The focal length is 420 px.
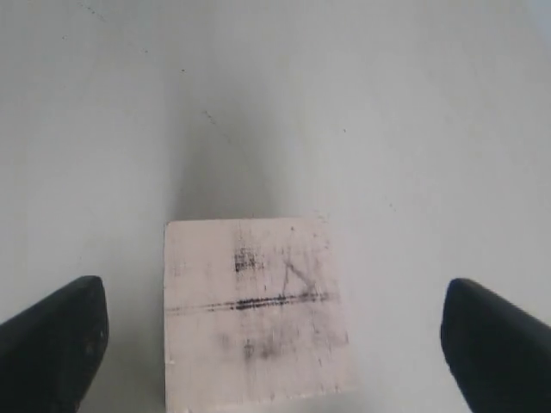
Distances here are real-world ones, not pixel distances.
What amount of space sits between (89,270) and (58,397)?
0.160m

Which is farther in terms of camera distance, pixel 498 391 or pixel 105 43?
pixel 105 43

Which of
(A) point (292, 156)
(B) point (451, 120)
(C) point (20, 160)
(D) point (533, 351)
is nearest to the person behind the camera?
(D) point (533, 351)

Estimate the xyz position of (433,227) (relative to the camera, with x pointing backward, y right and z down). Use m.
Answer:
(-0.306, 0.114, 0.027)

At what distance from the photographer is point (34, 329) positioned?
0.087m

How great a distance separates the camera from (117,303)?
0.242 metres

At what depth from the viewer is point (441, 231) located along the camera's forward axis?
1.003 ft

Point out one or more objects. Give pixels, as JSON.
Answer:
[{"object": "largest cube", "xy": [256, 300]}]

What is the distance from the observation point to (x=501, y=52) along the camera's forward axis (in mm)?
394

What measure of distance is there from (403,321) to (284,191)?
0.114 m

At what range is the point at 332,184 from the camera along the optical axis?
301 mm

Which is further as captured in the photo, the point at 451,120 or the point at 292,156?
the point at 451,120

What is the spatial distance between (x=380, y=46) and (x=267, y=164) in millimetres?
156

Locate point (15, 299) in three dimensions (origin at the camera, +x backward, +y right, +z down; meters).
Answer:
(-0.231, -0.139, 0.060)

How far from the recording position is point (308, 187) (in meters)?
0.296

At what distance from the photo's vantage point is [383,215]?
0.985 ft

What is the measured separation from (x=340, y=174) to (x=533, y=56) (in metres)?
0.247

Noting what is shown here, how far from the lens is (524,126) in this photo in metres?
0.365
